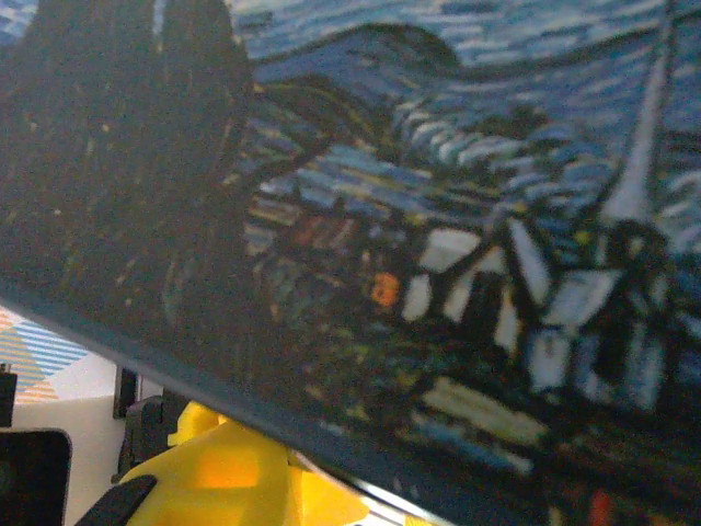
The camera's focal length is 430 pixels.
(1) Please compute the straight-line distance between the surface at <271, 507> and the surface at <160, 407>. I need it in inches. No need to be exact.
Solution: about 4 inches
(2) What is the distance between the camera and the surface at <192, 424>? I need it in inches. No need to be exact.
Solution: about 5 inches
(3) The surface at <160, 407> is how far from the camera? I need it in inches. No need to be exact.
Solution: about 5 inches
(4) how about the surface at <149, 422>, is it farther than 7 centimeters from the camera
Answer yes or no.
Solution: yes
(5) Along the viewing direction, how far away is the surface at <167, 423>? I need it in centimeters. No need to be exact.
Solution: about 14 centimeters
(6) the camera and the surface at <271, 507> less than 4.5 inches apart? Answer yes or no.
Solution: yes
